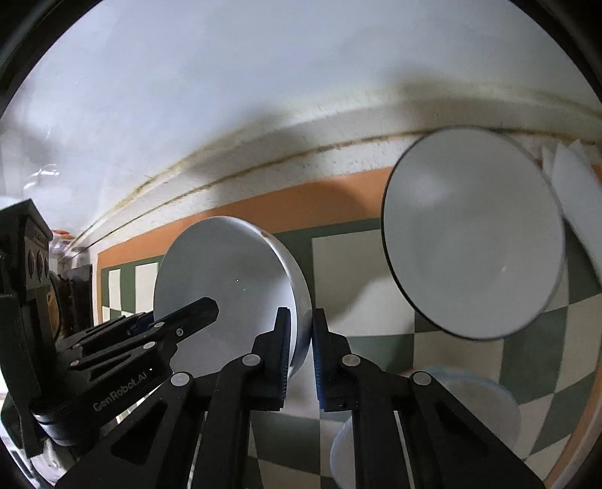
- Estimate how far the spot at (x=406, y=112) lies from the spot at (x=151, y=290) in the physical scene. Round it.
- It's about 14 in.
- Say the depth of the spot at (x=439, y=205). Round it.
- Estimated at 5 in.
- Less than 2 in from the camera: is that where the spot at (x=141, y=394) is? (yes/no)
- no
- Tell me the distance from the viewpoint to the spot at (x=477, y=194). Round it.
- I'd say 5 in.
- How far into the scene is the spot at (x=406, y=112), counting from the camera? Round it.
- 5 in or so.
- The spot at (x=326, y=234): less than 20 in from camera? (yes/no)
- yes
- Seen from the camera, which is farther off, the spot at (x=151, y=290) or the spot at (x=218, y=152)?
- Probably the spot at (x=151, y=290).
